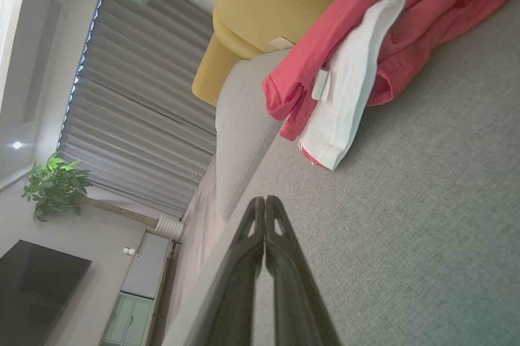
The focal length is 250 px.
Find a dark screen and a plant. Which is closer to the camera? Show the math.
Dark screen: at (4, 291), depth ≈ 197.6 cm
Plant: at (55, 184), depth ≈ 293.2 cm
Comparison: 197.6 < 293.2
Closer to the camera: dark screen
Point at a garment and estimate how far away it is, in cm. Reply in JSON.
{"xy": [358, 63], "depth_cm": 17.3}
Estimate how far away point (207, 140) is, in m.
3.87
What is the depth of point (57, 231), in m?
2.86
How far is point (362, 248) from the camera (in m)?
0.17
